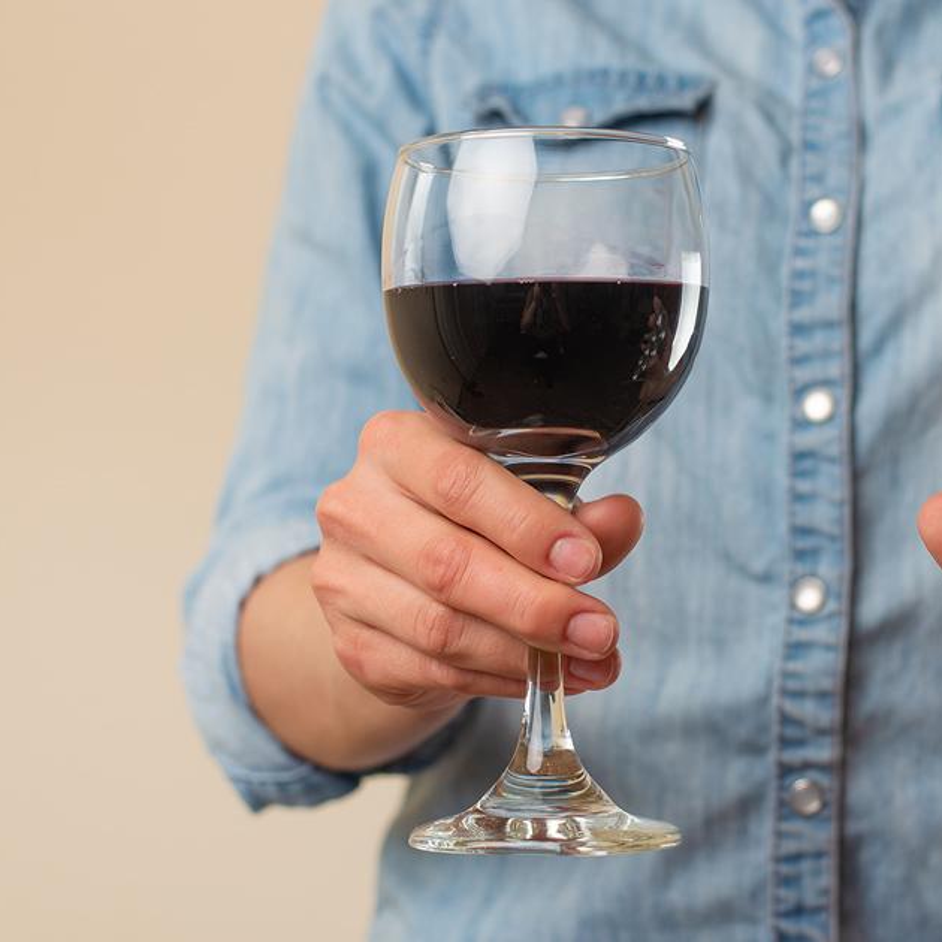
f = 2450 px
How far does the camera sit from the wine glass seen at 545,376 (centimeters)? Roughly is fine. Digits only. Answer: 60
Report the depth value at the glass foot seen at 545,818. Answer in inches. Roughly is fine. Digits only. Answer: 23
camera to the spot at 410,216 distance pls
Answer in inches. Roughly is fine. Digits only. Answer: 24
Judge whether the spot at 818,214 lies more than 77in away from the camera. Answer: no
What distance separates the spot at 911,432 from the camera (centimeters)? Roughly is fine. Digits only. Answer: 87
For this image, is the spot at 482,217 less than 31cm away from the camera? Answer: no
